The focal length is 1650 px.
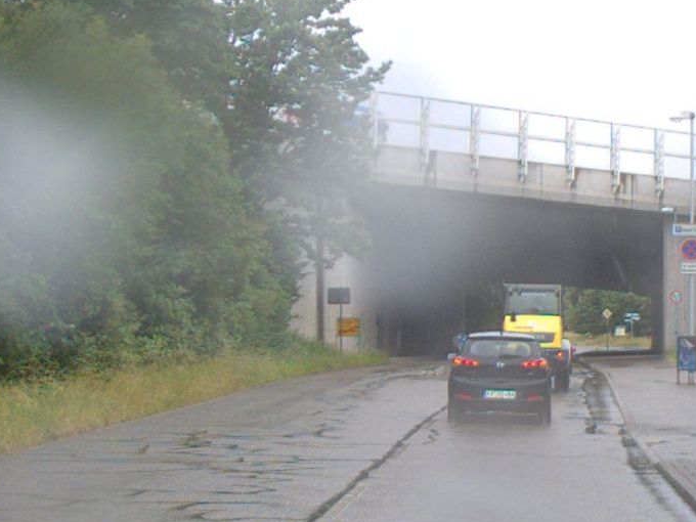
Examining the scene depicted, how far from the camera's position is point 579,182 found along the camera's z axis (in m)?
76.4

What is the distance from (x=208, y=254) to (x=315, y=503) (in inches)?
1116

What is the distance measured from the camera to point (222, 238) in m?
42.8

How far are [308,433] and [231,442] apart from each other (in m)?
2.19

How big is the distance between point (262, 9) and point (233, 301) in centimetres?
1600

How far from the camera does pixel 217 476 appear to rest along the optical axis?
54.2 ft

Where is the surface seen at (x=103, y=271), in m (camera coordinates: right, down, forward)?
(-4.59, 0.20, 32.05)

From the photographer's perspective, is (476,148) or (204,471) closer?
(204,471)

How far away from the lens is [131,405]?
1066 inches

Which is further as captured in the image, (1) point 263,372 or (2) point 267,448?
(1) point 263,372

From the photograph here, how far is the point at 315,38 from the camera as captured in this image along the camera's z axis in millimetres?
58662

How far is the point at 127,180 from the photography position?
31964 mm

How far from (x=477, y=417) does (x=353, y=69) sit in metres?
36.6

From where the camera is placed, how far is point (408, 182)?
239ft

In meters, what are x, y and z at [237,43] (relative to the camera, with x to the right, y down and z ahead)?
(-3.94, -7.49, 60.88)

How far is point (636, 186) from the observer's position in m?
77.7

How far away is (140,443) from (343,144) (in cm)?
3911

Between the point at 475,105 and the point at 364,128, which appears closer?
the point at 364,128

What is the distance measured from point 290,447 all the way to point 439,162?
177 feet

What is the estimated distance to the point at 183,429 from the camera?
2399cm

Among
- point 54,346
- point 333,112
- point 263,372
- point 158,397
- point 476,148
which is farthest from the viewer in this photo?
point 476,148

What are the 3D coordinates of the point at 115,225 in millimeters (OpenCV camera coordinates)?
(-4348, -622, 31883)

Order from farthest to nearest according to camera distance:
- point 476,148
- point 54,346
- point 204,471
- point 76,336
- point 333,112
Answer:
point 476,148 → point 333,112 → point 76,336 → point 54,346 → point 204,471
